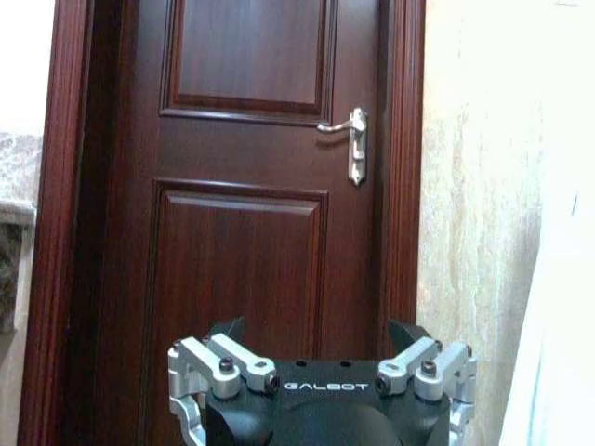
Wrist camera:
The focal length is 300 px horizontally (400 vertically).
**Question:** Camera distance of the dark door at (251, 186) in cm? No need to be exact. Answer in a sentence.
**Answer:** The camera is 75 cm from the dark door at (251, 186).

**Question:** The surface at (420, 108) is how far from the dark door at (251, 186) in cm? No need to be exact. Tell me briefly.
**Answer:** Close to 41 cm.

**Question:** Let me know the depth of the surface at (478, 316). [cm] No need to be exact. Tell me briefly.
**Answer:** Close to 64 cm.

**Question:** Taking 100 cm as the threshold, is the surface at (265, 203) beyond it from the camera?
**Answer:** No.

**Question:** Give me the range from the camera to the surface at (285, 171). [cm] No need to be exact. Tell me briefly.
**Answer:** About 75 cm from the camera.

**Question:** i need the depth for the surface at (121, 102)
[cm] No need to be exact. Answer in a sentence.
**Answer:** That's 76 cm.

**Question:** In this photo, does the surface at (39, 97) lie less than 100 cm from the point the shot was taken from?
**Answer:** Yes.

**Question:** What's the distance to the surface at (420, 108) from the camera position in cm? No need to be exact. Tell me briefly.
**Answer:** About 64 cm.

